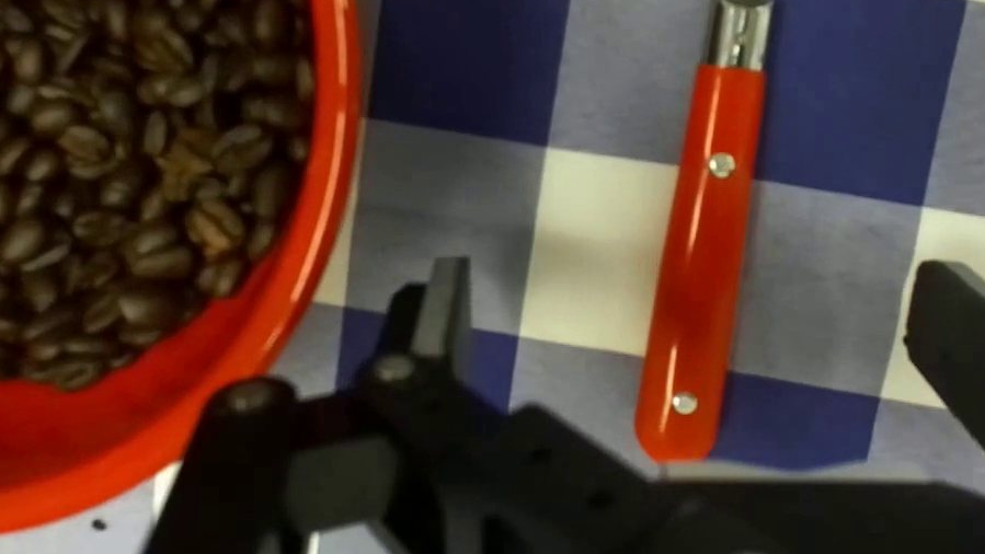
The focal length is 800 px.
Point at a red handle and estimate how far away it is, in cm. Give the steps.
Pixel: (707, 232)
Endpoints: (671, 460), (732, 68)
Span in the image = sqrt((732 - 671)^2 + (460 - 68)^2) = 397 px
Actual span: about 8.3 cm
Distance = focal length * actual span / span in the image = 800 * 8.3 / 397 = 16.7 cm
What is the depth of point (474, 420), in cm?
10.1
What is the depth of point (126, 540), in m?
0.196
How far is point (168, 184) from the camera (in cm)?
16.3
